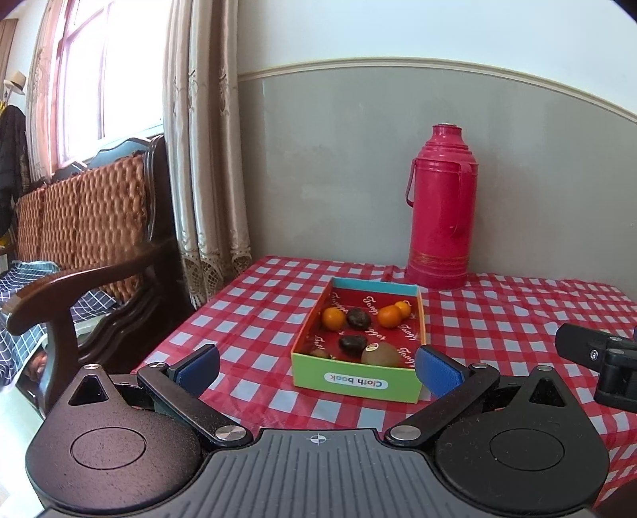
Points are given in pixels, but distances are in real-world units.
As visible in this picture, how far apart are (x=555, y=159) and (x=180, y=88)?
100.4cm

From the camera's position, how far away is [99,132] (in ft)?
3.35

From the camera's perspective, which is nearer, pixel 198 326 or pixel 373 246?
pixel 198 326

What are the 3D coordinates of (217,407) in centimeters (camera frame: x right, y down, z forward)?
(-12.6, 16.6, 33.4)

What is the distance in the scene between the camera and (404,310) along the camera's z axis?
1.628ft

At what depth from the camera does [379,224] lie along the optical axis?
76.2 centimetres

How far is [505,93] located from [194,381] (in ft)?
2.76

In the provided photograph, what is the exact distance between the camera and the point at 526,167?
587 mm

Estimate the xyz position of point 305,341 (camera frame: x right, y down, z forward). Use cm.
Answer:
(-1.8, 9.2, 40.6)

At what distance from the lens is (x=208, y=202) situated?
72.8cm

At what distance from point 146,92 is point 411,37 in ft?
3.33

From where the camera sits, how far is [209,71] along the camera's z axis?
2.019ft

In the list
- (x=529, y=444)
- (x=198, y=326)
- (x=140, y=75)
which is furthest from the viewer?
(x=140, y=75)

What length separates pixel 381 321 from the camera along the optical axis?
0.48 meters

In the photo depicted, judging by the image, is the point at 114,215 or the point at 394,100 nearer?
the point at 394,100

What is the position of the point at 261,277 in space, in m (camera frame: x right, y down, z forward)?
(-0.134, 0.005, 0.702)

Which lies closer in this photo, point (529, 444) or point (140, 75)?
point (529, 444)

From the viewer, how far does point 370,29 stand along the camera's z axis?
56.9cm

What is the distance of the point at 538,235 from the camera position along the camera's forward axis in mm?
636

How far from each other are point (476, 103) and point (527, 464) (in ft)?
2.59

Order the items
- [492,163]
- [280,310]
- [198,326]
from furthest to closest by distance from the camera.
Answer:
1. [492,163]
2. [280,310]
3. [198,326]

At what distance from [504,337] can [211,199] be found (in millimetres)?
744

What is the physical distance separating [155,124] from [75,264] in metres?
0.65
